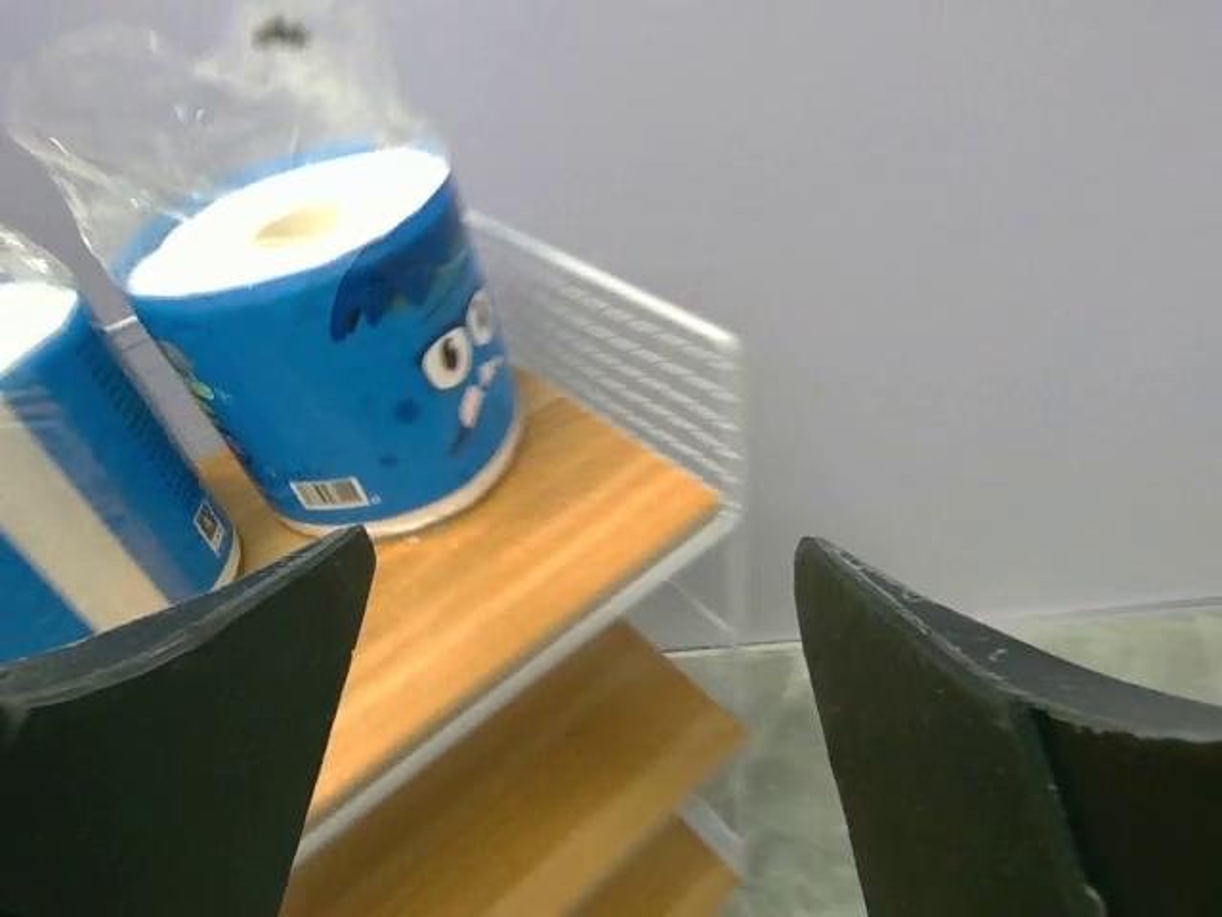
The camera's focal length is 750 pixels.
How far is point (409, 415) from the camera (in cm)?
25.5
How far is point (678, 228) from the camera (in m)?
0.43
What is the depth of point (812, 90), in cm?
38.1
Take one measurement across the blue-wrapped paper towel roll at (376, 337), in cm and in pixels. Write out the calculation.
Physical size ≈ 10.4 cm
Opposite edges: (195, 393), (489, 303)
Apparent size = sqrt((489 - 195)^2 + (393 - 303)^2) = 307 px
